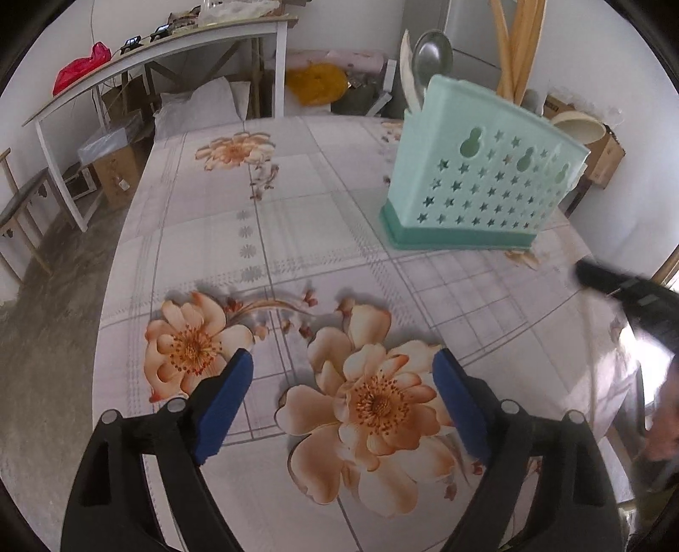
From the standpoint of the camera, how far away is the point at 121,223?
84.4 cm

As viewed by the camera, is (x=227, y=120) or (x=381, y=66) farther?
(x=381, y=66)

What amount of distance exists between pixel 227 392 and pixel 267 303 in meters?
0.094

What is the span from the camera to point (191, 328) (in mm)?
154

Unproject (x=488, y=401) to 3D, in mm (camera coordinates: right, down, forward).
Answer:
(49, 38, 70)

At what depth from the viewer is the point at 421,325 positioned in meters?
0.173

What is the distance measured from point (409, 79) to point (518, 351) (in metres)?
0.213

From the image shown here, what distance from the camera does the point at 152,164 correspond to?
0.274 meters

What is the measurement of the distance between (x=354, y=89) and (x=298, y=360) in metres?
1.828

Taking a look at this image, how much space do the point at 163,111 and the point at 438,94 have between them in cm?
128.3

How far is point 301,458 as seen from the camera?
4.57 inches

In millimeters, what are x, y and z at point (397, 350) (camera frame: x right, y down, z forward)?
(37, 42, 161)

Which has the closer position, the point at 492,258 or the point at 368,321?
the point at 368,321

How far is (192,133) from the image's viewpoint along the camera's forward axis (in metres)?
0.321

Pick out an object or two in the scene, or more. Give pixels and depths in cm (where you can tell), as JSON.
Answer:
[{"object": "metal spoon", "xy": [431, 55]}, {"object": "flower-printed tablecloth", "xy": [263, 238], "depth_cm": 20.8}]

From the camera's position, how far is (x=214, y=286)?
17.5 centimetres

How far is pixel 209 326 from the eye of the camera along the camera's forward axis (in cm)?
15.7

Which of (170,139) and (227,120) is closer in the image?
(170,139)
